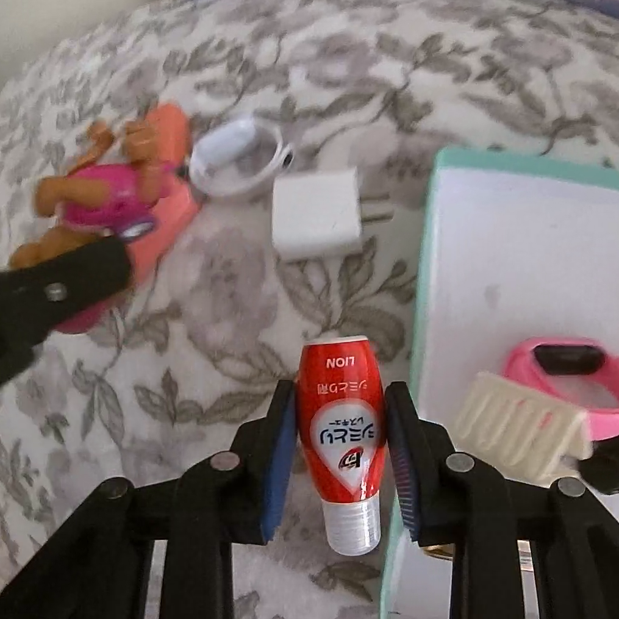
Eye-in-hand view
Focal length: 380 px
- Can I get the width of the white charger near 315,205?
A: 6 centimetres
B: 4 centimetres
- B: 4 centimetres
- The white charger near 315,205 or the pink watch: which one is farther away from the camera?
A: the white charger
B: the pink watch
- A: the white charger
